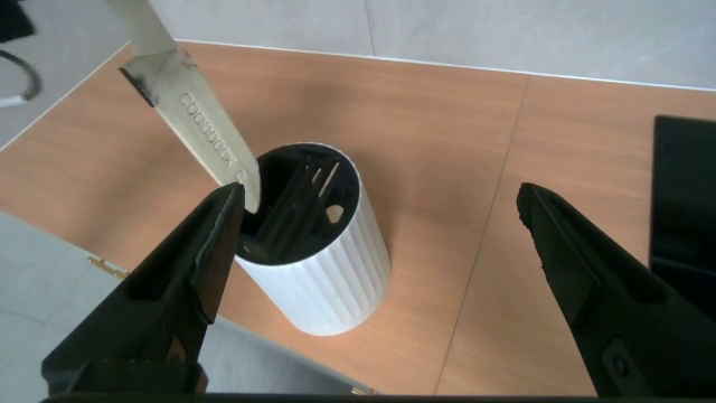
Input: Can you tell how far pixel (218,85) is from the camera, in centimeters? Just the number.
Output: 86.6
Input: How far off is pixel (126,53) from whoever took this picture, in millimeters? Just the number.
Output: 1030
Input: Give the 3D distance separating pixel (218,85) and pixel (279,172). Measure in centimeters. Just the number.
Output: 59.1
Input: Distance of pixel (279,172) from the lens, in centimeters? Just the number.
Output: 38.5
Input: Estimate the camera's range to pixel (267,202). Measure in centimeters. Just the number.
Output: 37.1
